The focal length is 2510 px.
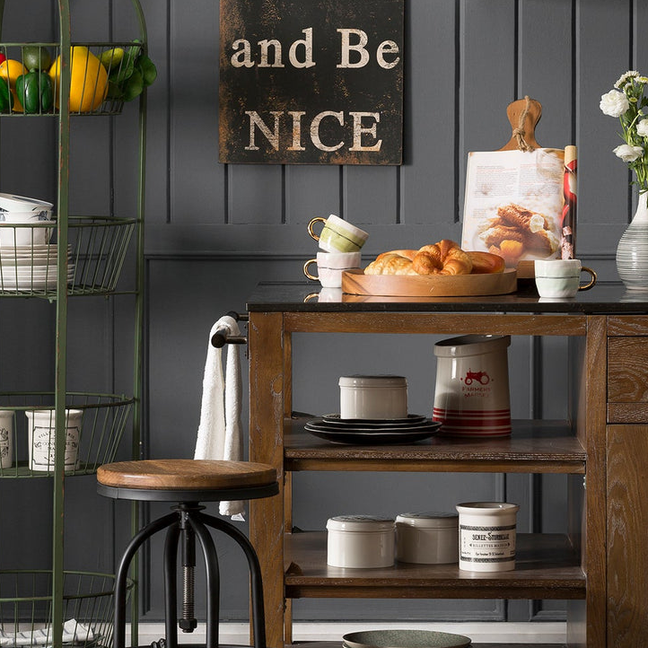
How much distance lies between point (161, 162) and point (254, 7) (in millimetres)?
462

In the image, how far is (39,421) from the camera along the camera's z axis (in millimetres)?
5941

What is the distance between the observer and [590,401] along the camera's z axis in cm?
489

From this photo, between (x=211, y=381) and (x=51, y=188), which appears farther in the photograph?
(x=51, y=188)

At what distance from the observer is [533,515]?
6.44m

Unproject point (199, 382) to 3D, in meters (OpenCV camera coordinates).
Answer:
(-0.32, 0.15, 6.48)

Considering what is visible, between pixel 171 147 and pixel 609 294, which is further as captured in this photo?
pixel 171 147

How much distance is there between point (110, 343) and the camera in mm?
6476

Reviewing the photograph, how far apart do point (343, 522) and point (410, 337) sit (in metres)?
1.40

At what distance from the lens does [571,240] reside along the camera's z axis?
5433 mm

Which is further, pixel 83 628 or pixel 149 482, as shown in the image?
pixel 83 628

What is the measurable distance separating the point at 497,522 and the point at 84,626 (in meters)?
1.71

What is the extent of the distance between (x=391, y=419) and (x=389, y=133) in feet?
4.61

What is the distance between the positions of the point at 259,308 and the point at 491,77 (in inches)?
67.8

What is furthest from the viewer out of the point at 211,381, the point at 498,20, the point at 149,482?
the point at 498,20

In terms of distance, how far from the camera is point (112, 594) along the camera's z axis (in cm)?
617

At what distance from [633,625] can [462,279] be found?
0.79 meters

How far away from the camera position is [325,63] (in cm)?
637

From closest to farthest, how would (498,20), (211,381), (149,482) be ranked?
(149,482) → (211,381) → (498,20)

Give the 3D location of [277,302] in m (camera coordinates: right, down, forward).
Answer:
(-0.09, -0.04, 4.85)

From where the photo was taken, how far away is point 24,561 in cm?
652

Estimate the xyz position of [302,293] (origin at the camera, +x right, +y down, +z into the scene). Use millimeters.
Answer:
(-47, -64, 5340)

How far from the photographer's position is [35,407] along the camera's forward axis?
19.7ft
